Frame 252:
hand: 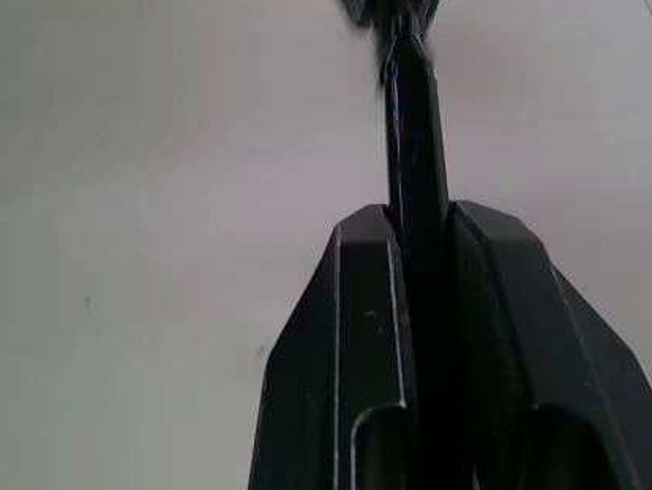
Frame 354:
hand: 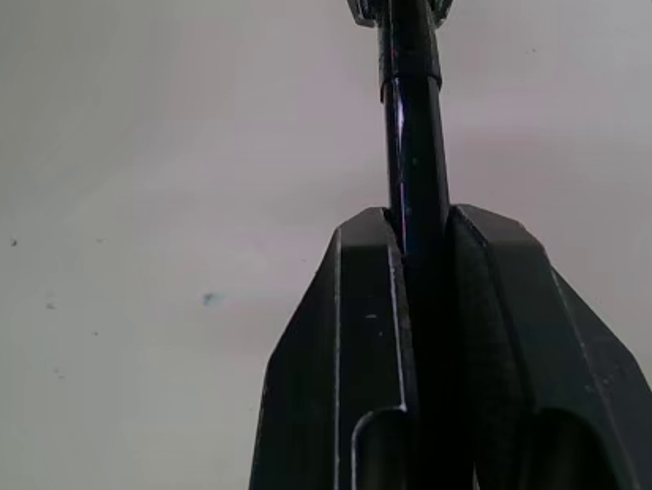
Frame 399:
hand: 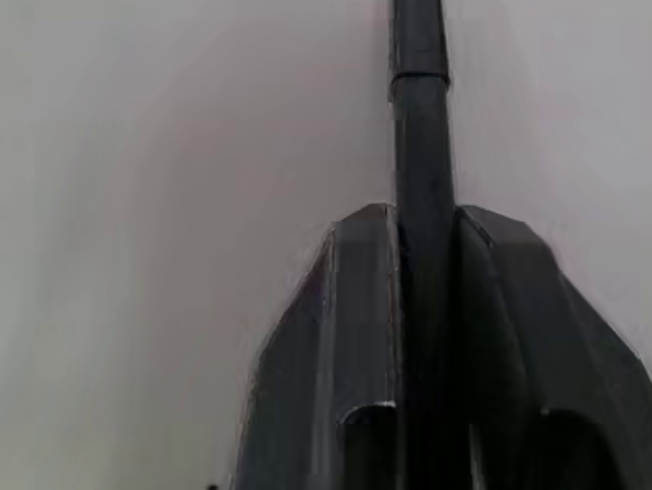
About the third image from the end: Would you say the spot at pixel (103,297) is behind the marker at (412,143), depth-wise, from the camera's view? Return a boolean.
True
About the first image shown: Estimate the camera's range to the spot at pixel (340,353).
Roughly 63 mm.
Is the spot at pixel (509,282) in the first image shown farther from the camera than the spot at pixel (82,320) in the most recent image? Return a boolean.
False
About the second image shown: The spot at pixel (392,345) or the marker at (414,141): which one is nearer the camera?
The spot at pixel (392,345).
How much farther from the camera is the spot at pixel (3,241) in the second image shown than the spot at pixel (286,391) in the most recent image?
126 mm.
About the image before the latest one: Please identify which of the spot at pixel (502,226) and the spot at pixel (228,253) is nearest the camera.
The spot at pixel (502,226).
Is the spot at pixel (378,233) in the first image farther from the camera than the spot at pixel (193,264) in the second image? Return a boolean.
False
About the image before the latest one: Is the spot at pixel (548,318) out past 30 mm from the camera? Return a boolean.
True
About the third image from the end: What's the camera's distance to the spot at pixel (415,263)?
Roughly 85 mm.
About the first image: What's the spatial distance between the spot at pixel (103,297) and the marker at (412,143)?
Roughly 145 mm.
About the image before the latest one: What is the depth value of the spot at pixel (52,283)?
Roughly 188 mm.
